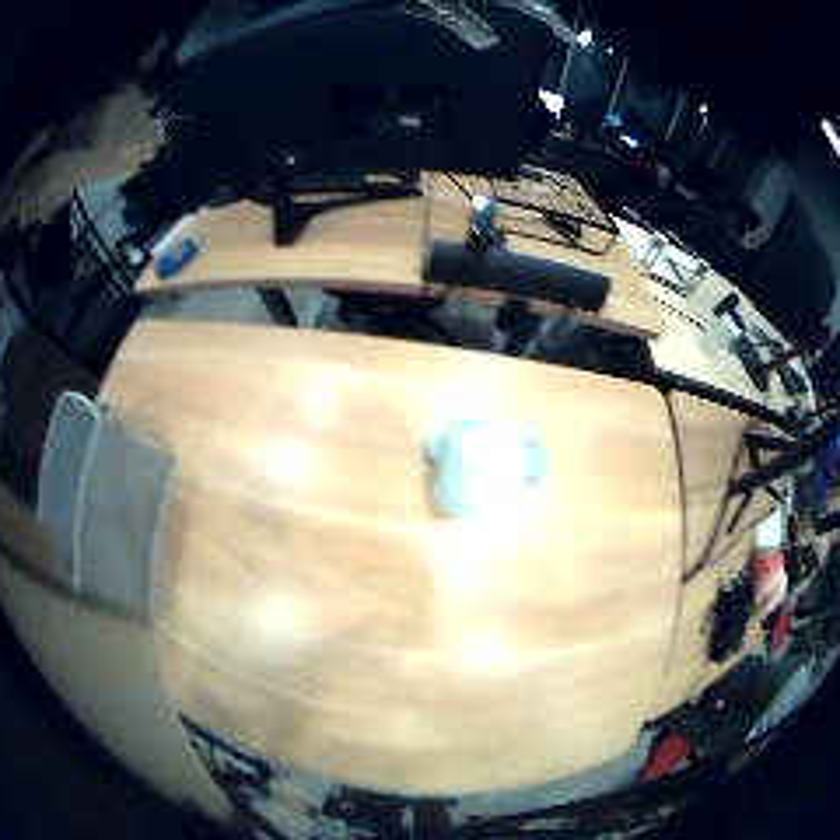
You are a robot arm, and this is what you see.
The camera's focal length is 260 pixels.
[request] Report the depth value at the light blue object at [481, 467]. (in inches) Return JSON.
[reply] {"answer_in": 10}
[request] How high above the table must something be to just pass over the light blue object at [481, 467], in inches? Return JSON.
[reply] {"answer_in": 4}
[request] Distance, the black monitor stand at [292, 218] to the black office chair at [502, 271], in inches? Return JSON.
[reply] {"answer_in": 15}
